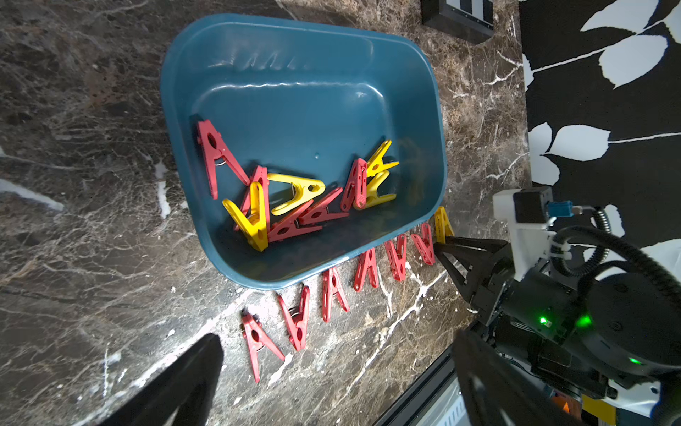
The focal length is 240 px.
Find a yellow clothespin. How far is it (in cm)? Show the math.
Position in the image: (441, 225)
Opposite edges: (443, 206), (444, 243)
Size in pixels = √((444 − 443)² + (243 − 206)²) = 37 px
True size ≈ 5.2 cm
Distance = focal length × true size ÷ size in pixels = 240 × 5.2 ÷ 37 = 33.7 cm
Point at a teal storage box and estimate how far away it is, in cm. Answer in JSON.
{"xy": [295, 111], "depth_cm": 23.1}
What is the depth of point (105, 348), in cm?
16.5
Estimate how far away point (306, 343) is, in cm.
25.0
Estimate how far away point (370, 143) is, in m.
0.285
